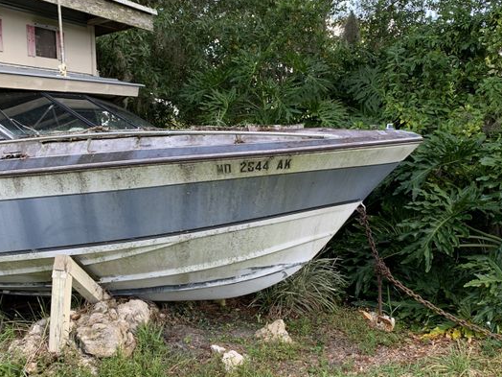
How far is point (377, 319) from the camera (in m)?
4.99
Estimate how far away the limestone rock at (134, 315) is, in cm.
418.0
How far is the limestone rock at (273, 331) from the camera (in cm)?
437.5
